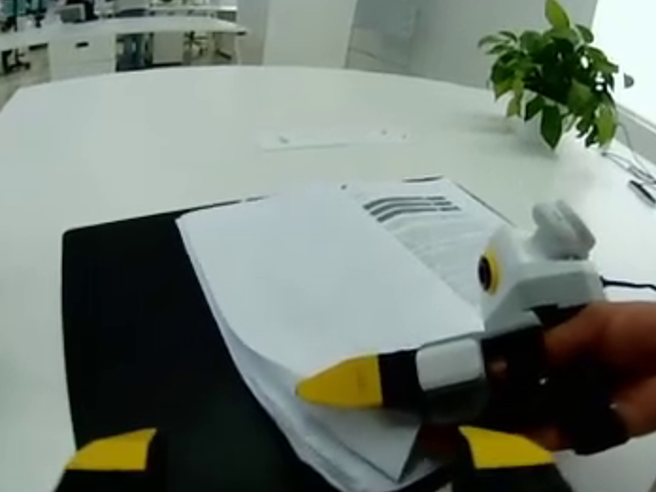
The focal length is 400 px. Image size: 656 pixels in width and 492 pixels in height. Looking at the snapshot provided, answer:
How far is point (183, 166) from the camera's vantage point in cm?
45.5

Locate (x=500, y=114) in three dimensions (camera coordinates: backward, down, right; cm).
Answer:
(-113.1, -41.9, 55.0)

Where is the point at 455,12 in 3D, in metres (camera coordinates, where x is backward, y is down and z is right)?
(-2.600, -1.816, 1.009)

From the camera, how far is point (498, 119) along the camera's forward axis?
1.05 meters

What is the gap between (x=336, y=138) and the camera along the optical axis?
61.4cm

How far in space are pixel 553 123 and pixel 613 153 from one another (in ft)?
2.38

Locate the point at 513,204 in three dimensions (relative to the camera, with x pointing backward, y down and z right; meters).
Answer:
(-0.537, -0.061, 0.272)

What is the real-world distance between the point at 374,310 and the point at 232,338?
0.11 m

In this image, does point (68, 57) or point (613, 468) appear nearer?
point (613, 468)

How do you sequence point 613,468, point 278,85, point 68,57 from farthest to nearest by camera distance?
point 68,57, point 278,85, point 613,468

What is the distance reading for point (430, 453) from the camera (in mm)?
207

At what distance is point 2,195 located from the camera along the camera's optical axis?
34.5cm

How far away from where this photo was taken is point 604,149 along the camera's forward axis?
3.896 feet

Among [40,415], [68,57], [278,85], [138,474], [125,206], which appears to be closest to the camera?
[138,474]

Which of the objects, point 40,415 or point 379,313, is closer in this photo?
point 40,415

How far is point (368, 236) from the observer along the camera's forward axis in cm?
37.9

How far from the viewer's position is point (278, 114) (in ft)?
2.22

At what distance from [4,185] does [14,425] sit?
1.117 ft

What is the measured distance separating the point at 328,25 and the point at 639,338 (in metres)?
3.16

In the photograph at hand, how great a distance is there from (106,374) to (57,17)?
3446 mm

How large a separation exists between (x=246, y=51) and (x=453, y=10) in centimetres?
166.8

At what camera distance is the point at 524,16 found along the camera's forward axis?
7.105ft

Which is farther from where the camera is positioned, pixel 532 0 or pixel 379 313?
pixel 532 0
